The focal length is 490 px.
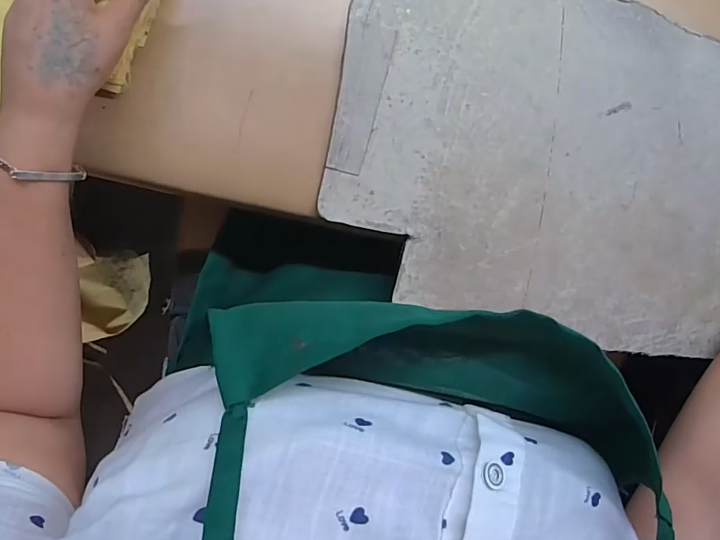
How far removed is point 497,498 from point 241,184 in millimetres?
226

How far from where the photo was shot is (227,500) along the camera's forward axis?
0.149 metres

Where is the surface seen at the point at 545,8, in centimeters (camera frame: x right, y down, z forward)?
(14.0, -17.6, 29.2)

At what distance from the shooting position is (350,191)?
0.987 ft

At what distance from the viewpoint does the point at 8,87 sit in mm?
184

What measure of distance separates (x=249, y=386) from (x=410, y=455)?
0.071 meters

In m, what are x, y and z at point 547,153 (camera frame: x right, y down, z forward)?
(0.132, -0.076, 0.314)

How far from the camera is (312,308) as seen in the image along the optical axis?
214 mm

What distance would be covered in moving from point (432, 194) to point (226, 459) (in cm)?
20.8

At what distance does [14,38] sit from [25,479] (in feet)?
0.720

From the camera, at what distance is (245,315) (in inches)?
8.75

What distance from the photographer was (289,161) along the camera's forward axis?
0.294 metres

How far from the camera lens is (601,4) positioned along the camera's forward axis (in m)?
0.294

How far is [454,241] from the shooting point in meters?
0.314

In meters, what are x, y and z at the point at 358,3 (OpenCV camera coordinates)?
(0.005, -0.167, 0.277)

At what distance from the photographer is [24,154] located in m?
0.184
